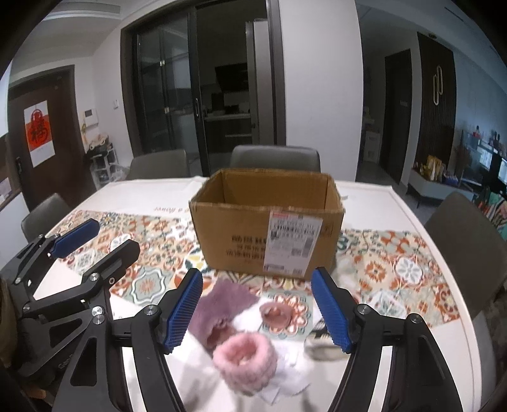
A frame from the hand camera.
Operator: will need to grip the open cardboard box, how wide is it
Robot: Around 8.9 inches.
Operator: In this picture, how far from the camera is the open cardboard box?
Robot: Around 11.3 inches.
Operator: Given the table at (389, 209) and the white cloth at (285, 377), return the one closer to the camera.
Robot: The white cloth.
